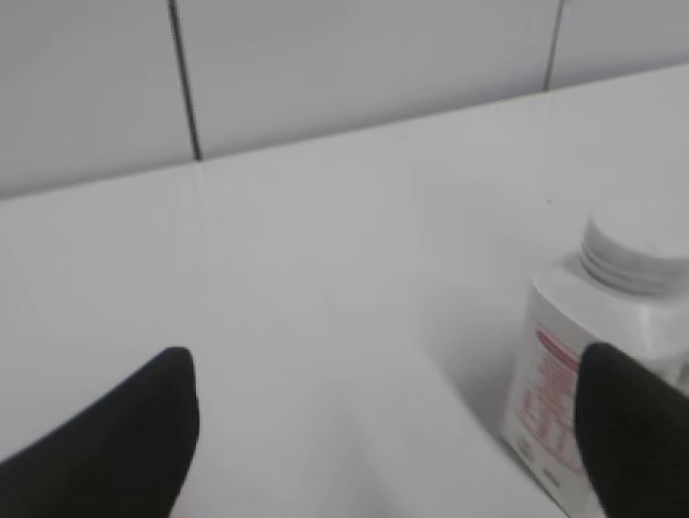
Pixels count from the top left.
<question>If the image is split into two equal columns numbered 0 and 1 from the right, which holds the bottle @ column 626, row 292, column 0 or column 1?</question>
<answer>column 0</answer>
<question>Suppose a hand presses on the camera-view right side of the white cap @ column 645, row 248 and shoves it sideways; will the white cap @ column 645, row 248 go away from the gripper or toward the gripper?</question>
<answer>toward the gripper</answer>
